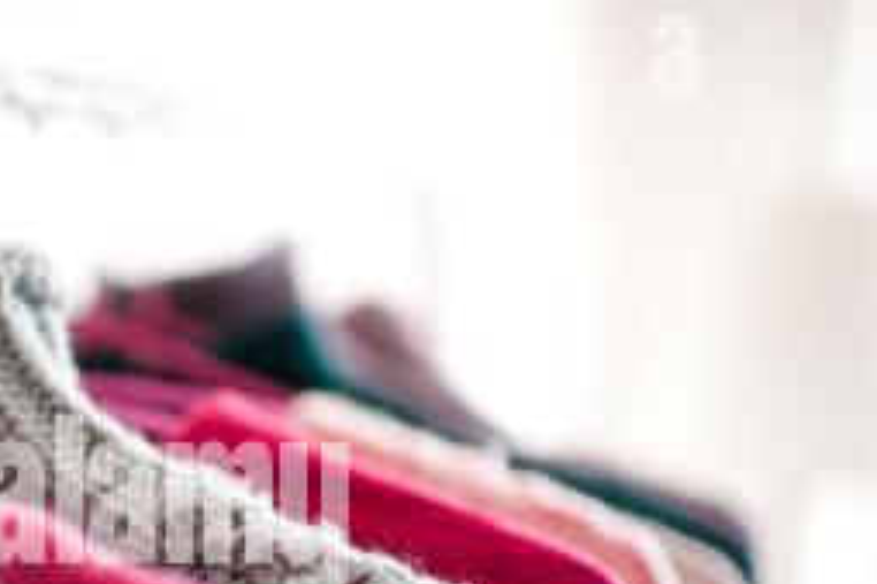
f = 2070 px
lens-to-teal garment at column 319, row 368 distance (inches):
38.7
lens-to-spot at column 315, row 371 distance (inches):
38.7
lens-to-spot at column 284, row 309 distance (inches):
38.7
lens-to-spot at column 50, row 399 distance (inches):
26.3
